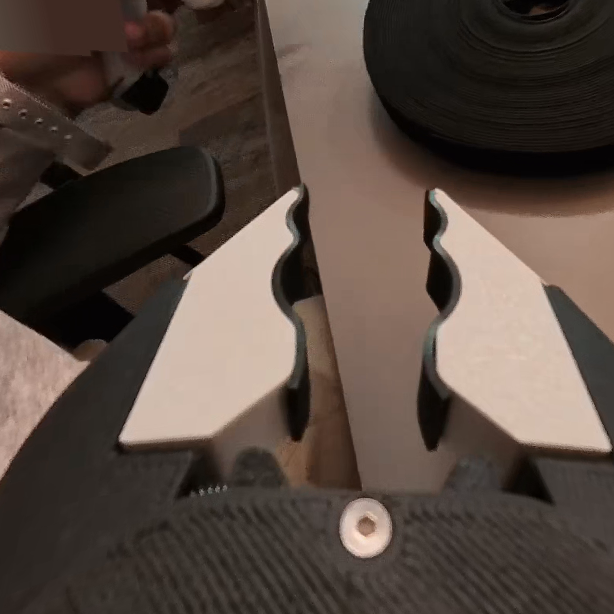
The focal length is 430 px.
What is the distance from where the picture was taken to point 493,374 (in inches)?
2.82

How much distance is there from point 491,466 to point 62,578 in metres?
0.052

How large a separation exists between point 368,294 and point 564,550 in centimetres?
15.6

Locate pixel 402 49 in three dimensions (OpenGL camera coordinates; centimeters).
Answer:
(5.1, 13.7, -20.3)

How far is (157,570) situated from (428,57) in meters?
0.222

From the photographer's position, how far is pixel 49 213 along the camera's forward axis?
320 mm

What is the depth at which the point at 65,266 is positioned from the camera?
0.295m

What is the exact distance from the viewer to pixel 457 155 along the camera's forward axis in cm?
19.0

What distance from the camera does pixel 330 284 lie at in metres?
0.213

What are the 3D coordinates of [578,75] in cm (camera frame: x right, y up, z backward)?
(11.9, 10.1, -15.8)

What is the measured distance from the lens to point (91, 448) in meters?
0.071

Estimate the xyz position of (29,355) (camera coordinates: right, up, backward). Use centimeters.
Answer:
(-12.9, -1.9, -23.7)

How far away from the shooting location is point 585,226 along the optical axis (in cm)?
16.6

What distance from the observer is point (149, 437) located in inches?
2.82

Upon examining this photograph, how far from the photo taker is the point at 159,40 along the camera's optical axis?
27.2cm
